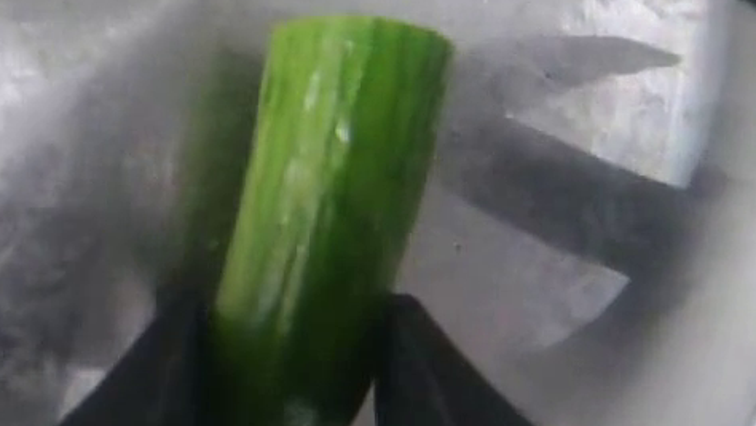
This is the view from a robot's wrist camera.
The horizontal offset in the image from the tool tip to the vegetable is 0.4 centimetres right.
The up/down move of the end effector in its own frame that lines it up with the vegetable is 2.5 centimetres up.
